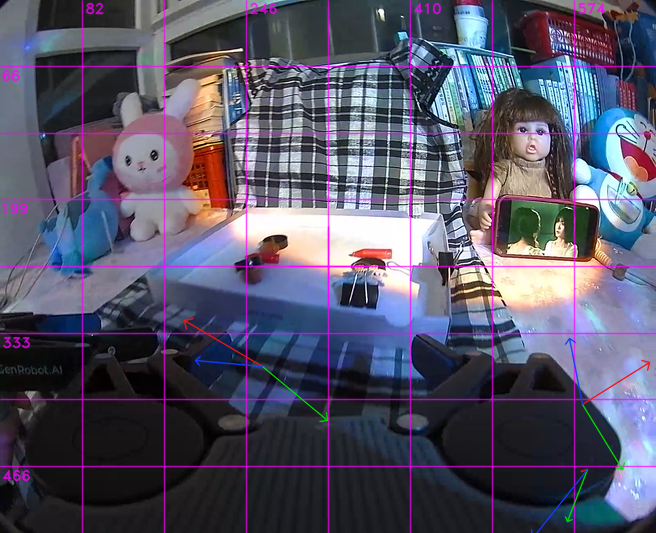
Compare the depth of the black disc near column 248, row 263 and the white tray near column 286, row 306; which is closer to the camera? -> The white tray.
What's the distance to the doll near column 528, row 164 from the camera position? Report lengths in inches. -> 13.8 inches.
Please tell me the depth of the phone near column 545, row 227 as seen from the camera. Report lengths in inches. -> 12.5 inches.
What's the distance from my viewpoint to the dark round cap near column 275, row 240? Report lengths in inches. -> 15.8 inches.
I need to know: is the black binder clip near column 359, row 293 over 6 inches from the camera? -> Yep.
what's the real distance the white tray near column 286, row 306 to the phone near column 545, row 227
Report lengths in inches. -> 13.1 inches.
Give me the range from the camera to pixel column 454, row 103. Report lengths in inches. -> 18.6 inches.
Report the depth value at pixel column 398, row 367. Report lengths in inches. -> 8.2 inches.
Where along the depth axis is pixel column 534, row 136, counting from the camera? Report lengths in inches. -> 12.6 inches.
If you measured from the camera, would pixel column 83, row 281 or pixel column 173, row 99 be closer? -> Pixel column 83, row 281.
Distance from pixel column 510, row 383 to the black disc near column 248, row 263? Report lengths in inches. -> 11.5 inches.
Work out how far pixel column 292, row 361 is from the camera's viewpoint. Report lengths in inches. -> 8.6 inches.
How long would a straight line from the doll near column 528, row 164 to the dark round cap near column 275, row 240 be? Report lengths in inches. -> 14.9 inches.
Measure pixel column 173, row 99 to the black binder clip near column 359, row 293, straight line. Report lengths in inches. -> 18.8 inches.
